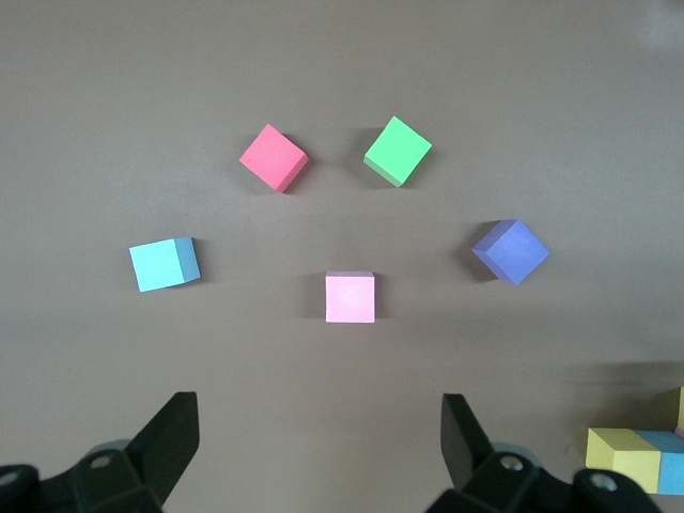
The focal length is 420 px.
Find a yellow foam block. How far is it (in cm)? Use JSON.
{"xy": [621, 451], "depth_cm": 55.2}
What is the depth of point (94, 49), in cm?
56.0
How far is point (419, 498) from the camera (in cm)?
62.2
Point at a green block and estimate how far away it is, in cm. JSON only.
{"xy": [398, 150], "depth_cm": 51.2}
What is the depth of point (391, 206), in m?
0.580
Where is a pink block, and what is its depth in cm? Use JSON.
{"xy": [271, 157], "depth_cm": 51.7}
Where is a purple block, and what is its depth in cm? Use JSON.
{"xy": [509, 250], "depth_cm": 52.6}
